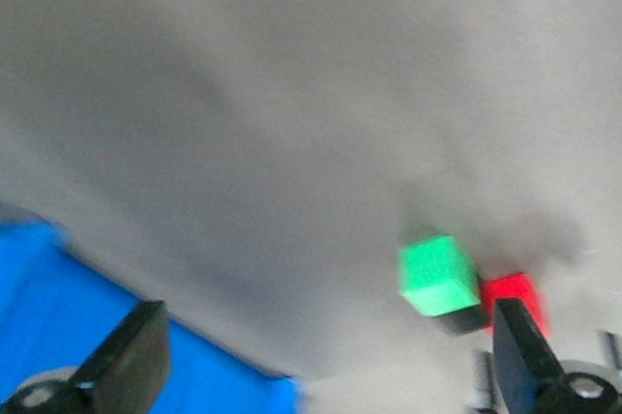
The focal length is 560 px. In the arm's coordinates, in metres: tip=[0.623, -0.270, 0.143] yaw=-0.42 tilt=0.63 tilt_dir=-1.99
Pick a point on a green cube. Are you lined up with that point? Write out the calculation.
Green cube: pixel (438, 283)
Where the gripper would land if lowered straight down: (342, 57)
Gap right in the image ≈ 0.054 m
Gap up in the image ≈ -0.147 m
Image right, in the arm's axes = (cos(yaw), sin(yaw)) = (cos(-0.42), sin(-0.42)) = (0.913, -0.408)
Image up, in the arm's axes = (-sin(yaw), cos(yaw)) = (0.408, 0.913)
Move = gap right * image right + gap up * image up = 0.054 * (0.913, -0.408) + (-0.147) * (0.408, 0.913) = (-0.011, -0.156) m
New position = tip + move = (0.623, -0.270) + (-0.011, -0.156) = (0.612, -0.426) m
Distance to move = sqrt((-0.011)^2 + (-0.156)^2) = 0.156 m
Lined up (within 0.02 m)? 0.156 >= 0.02, so no
